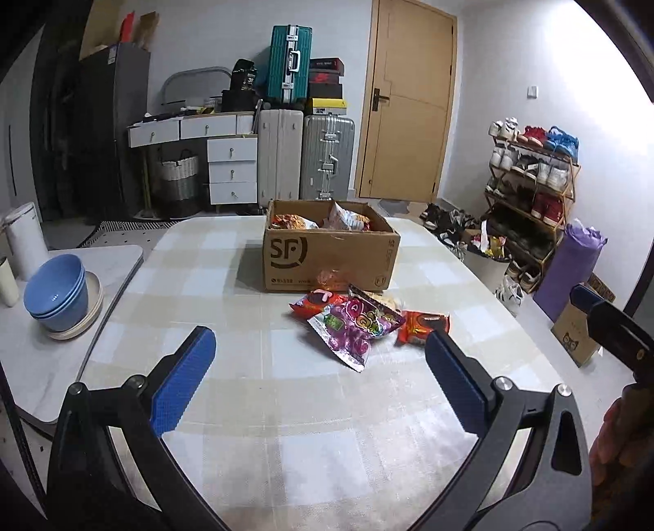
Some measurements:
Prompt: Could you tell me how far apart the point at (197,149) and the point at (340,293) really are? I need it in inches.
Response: 66.4

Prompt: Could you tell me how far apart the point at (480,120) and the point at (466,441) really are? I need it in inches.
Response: 95.1

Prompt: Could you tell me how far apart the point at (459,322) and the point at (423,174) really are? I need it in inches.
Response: 89.2

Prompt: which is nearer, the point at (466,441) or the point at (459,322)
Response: point at (466,441)

